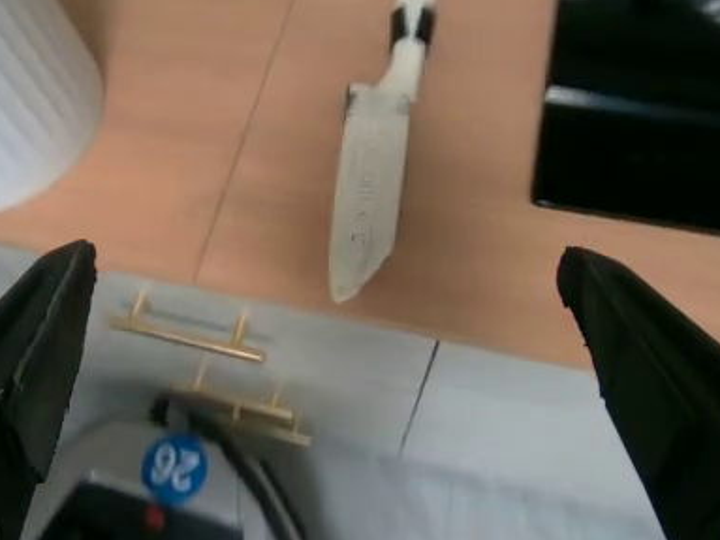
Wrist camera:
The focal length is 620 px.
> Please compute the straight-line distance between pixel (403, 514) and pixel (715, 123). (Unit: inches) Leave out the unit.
21
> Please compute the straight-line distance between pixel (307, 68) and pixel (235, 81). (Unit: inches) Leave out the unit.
2
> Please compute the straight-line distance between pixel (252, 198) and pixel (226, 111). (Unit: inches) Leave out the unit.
3
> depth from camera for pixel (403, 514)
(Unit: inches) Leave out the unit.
29
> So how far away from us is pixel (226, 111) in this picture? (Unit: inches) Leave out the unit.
16
